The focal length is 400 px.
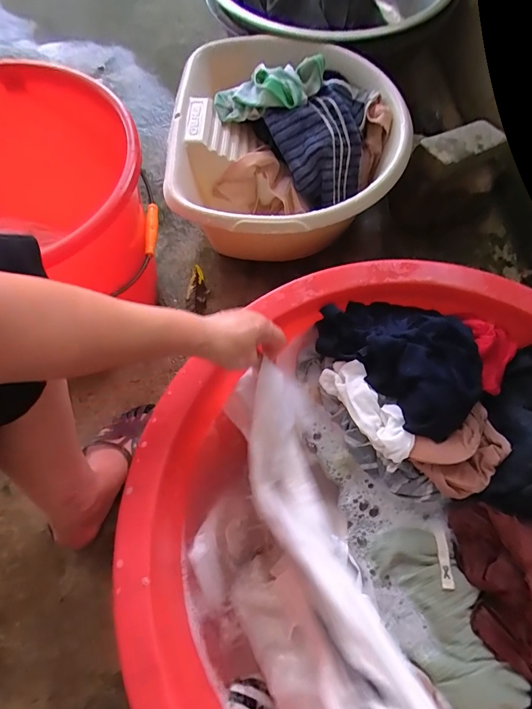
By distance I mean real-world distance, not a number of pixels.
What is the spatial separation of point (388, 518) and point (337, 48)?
0.80 m

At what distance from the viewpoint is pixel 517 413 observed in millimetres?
515

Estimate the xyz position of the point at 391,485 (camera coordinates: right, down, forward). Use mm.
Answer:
(159, 167, 504)

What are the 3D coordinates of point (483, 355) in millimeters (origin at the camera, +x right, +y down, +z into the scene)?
(288, 1, 527)

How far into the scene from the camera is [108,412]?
64.8 cm

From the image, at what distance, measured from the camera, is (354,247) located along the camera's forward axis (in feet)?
2.57

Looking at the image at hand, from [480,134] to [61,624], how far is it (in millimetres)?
1039

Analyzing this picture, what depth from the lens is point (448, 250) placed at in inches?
30.89

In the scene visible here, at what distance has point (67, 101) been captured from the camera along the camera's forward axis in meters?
0.51

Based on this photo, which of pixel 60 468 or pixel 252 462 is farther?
pixel 252 462

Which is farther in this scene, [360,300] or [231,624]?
[360,300]

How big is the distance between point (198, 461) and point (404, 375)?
11.33 inches

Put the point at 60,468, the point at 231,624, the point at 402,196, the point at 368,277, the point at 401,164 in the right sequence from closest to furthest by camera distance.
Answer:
the point at 60,468 < the point at 231,624 < the point at 368,277 < the point at 401,164 < the point at 402,196

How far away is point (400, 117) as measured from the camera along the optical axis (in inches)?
26.62

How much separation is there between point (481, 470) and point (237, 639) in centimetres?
36.0

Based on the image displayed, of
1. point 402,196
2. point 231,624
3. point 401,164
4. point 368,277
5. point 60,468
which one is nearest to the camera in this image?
point 60,468

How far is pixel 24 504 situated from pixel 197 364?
1.138ft

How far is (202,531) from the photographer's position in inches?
19.94

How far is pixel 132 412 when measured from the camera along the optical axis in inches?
24.37

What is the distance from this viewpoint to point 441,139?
69.6 centimetres

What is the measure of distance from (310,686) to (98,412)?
0.47 m

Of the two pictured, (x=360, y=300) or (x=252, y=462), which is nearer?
(x=252, y=462)

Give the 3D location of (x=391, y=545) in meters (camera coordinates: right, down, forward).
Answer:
(0.157, 0.238, 0.494)
